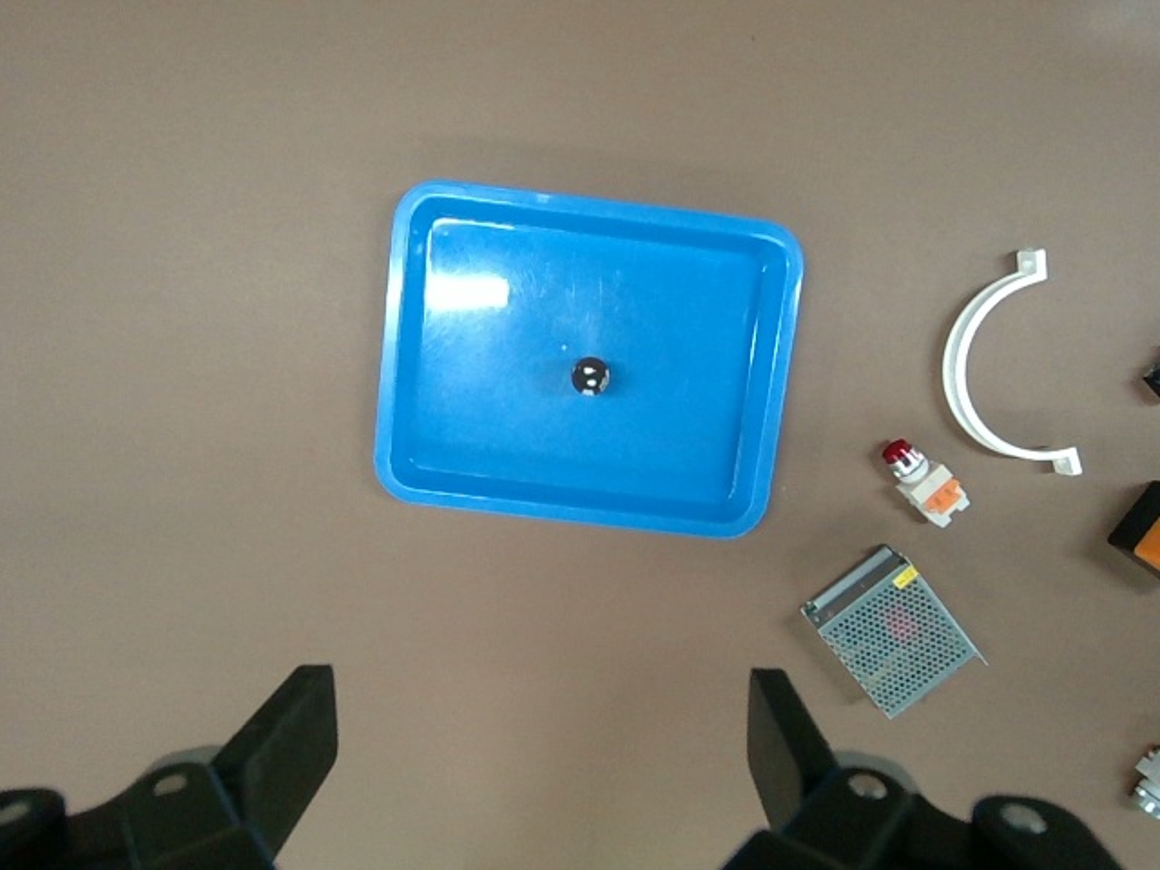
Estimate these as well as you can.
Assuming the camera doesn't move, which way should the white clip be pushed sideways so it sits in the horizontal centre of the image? Left
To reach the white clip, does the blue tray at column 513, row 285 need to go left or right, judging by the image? Right
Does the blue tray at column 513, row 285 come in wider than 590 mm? No
